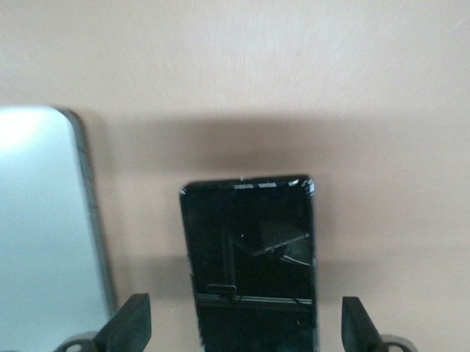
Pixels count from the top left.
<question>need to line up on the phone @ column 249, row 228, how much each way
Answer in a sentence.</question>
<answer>0.000 m to the left and 0.037 m up should do it.</answer>
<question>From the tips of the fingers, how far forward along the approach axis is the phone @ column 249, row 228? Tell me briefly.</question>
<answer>Close to 0.010 m.</answer>
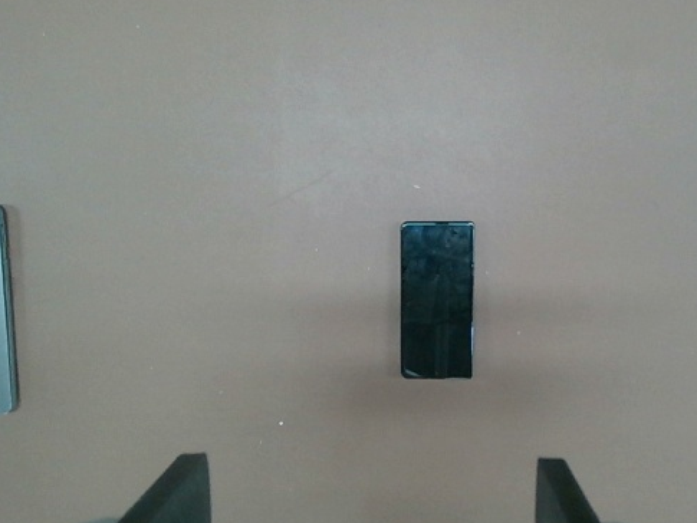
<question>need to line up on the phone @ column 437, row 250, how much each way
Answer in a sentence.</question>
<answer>0.037 m to the right and 0.032 m up should do it.</answer>
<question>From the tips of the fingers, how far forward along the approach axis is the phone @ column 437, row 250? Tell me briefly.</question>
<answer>Close to 0.383 m.</answer>
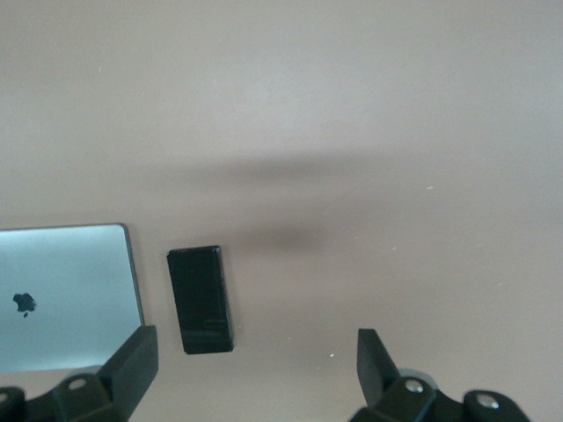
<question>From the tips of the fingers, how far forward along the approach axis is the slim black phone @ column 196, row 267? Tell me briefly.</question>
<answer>Close to 0.295 m.</answer>
